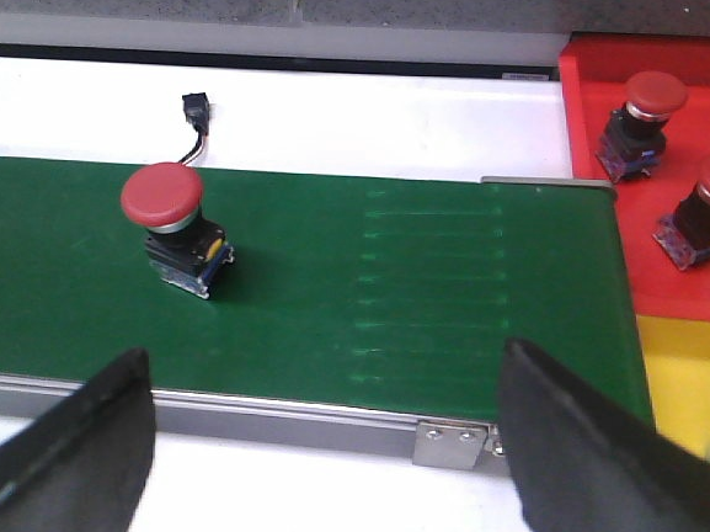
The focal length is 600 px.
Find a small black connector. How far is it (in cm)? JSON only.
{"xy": [196, 102], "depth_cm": 51.0}
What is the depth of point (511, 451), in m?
0.11
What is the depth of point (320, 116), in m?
0.51
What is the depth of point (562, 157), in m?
0.46
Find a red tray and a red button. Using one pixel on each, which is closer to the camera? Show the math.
Red tray: at (594, 63), depth ~ 49.1 cm
Red button: at (163, 192), depth ~ 28.8 cm
Compare the depths: 28.8 < 49.1
Closer to the camera: red button
